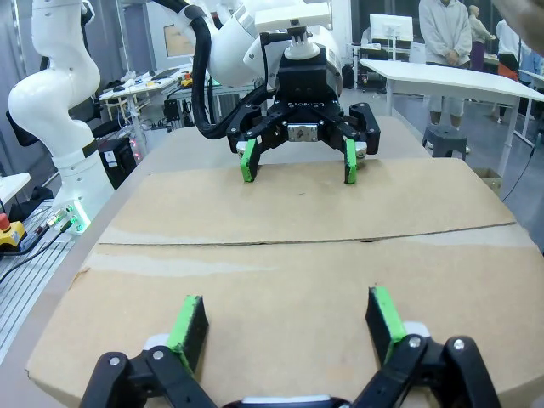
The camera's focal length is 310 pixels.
(1) please estimate depth for point (419, 180)
Reply in plain English.
Solution: It's roughly 0.27 m from the lens.
(2) Could you estimate how much farther point (408, 19) is from the camera than point (438, 127)? Reply in plain English.
Solution: About 1.73 m further away.
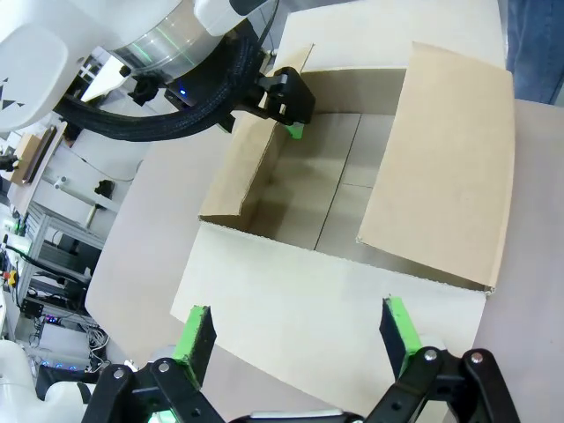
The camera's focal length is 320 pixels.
(3) please estimate depth for point (75, 217)
Reply in plain English.
Solution: It's roughly 2.83 m from the lens.
(4) Could you estimate how much farther point (491, 337) is from the camera than point (398, 322)? Reply in plain English.
Solution: About 0.16 m further away.
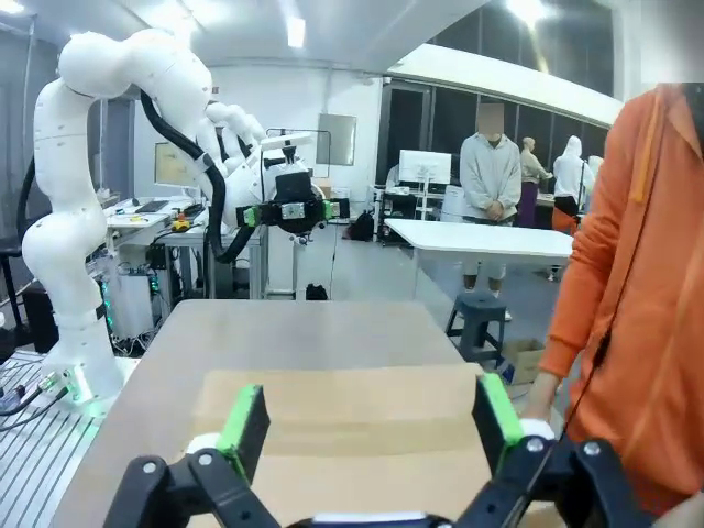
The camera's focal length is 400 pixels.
(5) please estimate depth for point (437, 54)
Reply in plain English.
Solution: It's roughly 5.27 m from the lens.
(6) Could you estimate how much farther point (354, 147) is from the camera than point (117, 223)? Reply in plain English.
Solution: About 3.60 m further away.
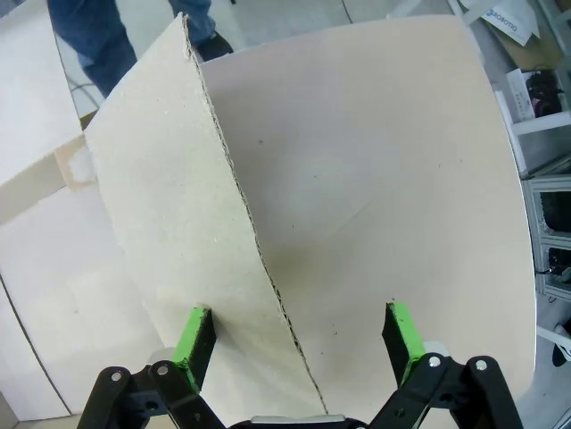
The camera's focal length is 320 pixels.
(7) please estimate depth for point (310, 326)
Reply in plain English.
Solution: It's roughly 0.32 m from the lens.
